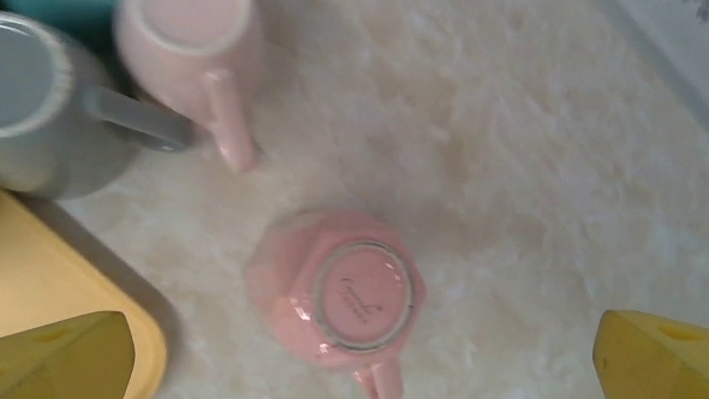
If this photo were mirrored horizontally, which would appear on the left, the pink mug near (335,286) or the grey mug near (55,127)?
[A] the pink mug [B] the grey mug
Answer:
[A] the pink mug
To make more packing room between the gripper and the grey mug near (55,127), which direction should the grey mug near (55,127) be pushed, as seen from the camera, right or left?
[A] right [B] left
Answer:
[B] left
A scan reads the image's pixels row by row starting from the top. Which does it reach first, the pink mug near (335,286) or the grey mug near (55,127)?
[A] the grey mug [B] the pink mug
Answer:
[A] the grey mug
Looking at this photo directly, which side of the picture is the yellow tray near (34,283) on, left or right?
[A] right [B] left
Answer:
[B] left
